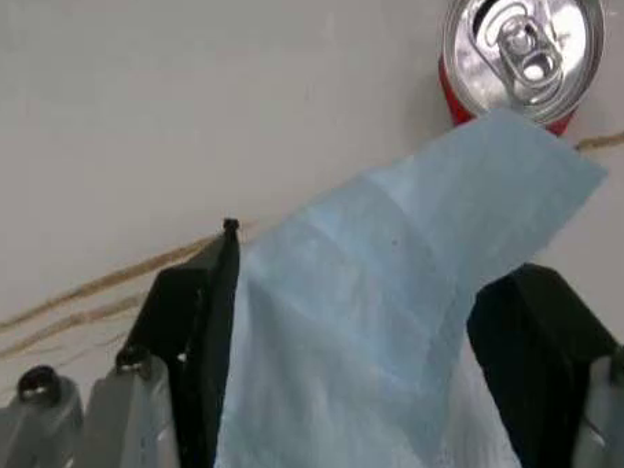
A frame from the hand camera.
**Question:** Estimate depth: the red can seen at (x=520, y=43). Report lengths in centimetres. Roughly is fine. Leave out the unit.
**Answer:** 15

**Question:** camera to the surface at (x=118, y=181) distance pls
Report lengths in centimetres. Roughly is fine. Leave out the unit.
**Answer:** 18

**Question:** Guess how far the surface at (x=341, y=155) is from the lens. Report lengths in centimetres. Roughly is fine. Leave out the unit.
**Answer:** 18

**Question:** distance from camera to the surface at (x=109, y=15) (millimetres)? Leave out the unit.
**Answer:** 250

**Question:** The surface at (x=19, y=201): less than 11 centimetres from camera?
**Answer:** no

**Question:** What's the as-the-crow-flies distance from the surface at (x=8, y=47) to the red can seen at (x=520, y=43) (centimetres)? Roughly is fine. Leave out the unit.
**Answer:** 26

